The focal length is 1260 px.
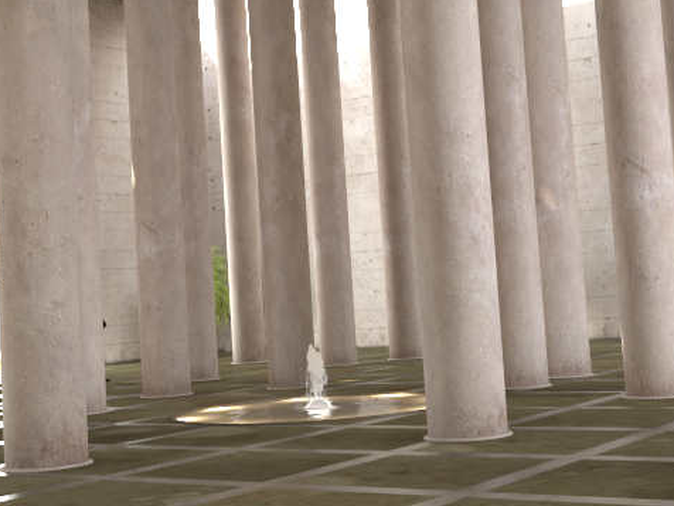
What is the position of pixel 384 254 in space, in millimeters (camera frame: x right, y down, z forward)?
(1056, 25, 27855)

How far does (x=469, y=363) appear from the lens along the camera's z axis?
40.2 feet

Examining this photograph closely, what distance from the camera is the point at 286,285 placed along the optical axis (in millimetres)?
20868

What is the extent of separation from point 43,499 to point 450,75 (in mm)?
5516

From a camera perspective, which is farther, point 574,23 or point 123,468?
point 574,23

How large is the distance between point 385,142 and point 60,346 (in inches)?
642

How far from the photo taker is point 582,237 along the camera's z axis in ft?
100

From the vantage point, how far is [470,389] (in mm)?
12244

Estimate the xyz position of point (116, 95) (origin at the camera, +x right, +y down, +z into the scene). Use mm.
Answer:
(-6331, -4530, 36108)

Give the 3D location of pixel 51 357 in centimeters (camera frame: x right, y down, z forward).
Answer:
(-273, 100, 1218)

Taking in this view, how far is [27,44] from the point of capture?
1225cm

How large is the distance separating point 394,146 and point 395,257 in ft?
8.01

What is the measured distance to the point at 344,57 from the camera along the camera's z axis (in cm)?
3473

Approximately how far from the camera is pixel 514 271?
17.9m

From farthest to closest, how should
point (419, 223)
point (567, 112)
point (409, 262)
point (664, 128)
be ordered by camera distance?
point (409, 262), point (567, 112), point (664, 128), point (419, 223)

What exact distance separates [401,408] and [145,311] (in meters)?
6.45

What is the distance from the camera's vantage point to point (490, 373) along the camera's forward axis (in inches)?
485

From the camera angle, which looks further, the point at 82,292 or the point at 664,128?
the point at 82,292

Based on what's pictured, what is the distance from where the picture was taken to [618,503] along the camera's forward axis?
27.2 ft

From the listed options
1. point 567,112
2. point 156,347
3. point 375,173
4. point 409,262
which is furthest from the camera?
point 375,173

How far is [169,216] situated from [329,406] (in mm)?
5642

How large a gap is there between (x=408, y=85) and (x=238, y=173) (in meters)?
18.2

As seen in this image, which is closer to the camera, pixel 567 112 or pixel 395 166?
pixel 567 112
